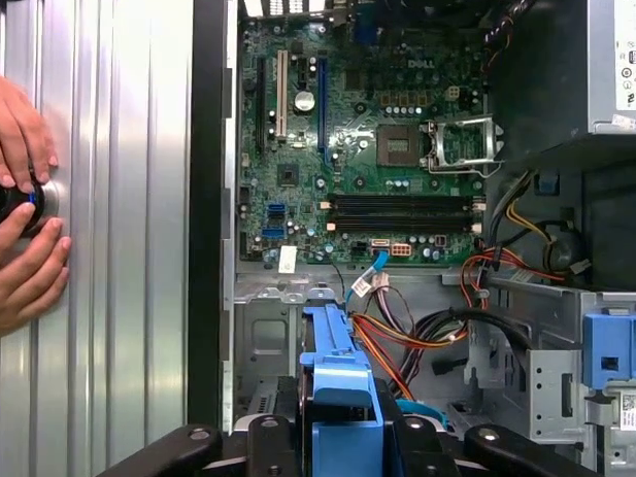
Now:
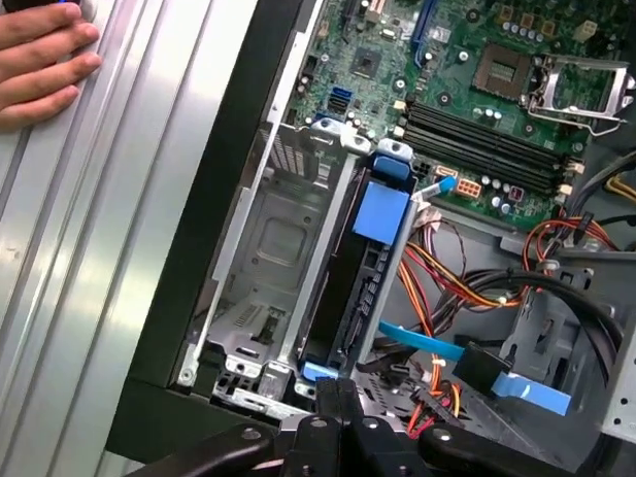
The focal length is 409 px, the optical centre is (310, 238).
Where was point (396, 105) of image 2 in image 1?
[322, 205]
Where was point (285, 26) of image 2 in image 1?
[213, 242]
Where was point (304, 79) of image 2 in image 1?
[243, 208]
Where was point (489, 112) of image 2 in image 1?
[398, 183]
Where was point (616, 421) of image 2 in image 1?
[538, 432]
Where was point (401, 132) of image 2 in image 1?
[333, 226]
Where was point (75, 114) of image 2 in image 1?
[70, 290]
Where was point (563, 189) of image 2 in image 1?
[474, 228]
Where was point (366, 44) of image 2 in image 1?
[283, 160]
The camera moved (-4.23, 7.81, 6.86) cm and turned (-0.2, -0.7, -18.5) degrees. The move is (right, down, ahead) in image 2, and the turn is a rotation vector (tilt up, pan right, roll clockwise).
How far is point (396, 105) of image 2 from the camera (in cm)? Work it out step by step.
In image 1: (322, 205)
Lens distortion: small
With the camera's turn undone = (322, 205) rotated by (0.2, 0.7, 18.5) degrees = (337, 210)
Shift in y = 210 - 105 = 105 px
Pixels from centre = 210 - 238 = -28 px
Depth = (focal length * move down - pixels from centre * move ahead) / shift = (409 * 7.81 - (-28) * 6.86) / 105 = (3194.29 - (-192.08)) / 105 = 3386.37 / 105 = 32.3 cm
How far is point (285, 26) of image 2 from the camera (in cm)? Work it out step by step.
In image 1: (213, 242)
Lens distortion: small
With the camera's turn undone = (213, 242) rotated by (0.2, 0.7, 18.5) degrees = (222, 210)
Shift in y = 210 - 26 = 184 px
Pixels from centre = 210 - 238 = -28 px
Depth = (focal length * move down - pixels from centre * move ahead) / shift = (409 * 7.81 - (-28) * 6.86) / 184 = (3194.29 - (-192.08)) / 184 = 3386.37 / 184 = 18.4 cm
